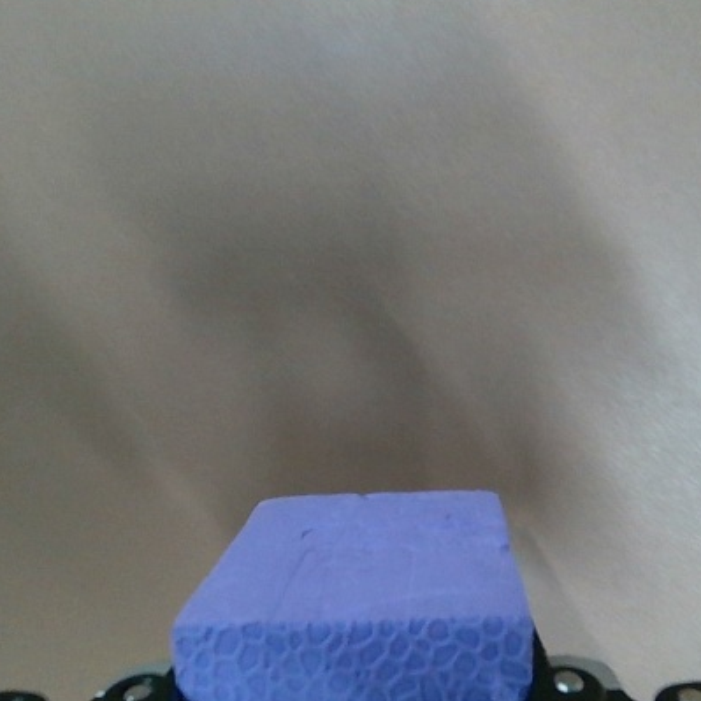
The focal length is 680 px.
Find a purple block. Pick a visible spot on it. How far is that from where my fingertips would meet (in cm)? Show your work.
Where the fingertips would meet: pixel (375, 617), depth ≈ 16.4 cm
Purple block: pixel (355, 640), depth ≈ 10.7 cm
Ahead = object depth − fingertip depth = 10.7 − 16.4 = -5.7 cm
Right of the fingertips ≈ 0.1 cm
Down from the fingertips ≈ -1.7 cm
Total distance = √(ahead² + right² + down²) = √((-5.7)² + 0.1² + (-1.7)²) = 5.9 cm
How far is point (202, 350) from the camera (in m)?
0.200
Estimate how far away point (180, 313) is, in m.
0.200
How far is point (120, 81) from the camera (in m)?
0.196
